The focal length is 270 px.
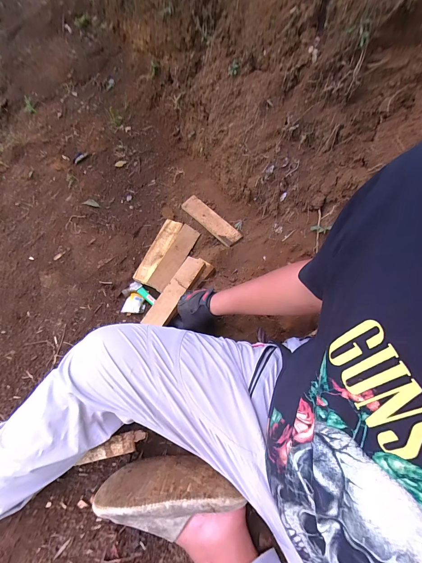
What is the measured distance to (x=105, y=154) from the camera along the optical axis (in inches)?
44.14

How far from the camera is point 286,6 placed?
692 mm

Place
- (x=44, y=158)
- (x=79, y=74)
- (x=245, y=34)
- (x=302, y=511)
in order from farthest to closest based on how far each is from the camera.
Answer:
(x=79, y=74) → (x=44, y=158) → (x=245, y=34) → (x=302, y=511)

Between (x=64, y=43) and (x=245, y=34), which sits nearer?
(x=245, y=34)

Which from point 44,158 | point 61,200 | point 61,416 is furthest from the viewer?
point 44,158

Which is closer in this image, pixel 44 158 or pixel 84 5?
pixel 44 158

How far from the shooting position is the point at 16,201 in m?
1.042

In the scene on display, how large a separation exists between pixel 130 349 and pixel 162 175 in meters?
0.757

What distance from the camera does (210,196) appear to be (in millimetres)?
933

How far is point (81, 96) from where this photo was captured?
1.293m

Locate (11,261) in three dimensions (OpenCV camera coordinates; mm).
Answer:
(-656, -65, 880)

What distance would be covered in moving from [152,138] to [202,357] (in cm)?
98.0

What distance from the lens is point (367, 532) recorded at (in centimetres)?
22.9

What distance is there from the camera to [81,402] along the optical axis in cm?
48.8

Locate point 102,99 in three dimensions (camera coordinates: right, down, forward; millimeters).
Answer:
(-513, -864, 1264)

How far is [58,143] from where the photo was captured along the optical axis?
3.920 feet

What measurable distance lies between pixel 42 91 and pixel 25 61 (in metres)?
0.237

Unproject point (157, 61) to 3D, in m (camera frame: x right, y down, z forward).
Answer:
(-0.213, -0.878, 1.064)

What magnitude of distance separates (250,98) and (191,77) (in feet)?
1.116

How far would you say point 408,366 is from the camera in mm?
192

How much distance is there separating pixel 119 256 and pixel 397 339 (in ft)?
2.727

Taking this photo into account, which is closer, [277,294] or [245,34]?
[277,294]

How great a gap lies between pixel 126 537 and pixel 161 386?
1.032ft
